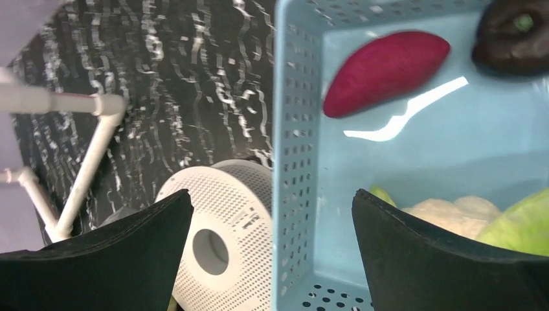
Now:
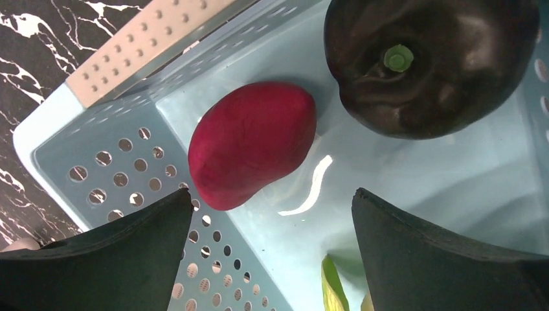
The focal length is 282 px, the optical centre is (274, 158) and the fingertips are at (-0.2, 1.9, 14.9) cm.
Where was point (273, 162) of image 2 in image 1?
[404, 82]
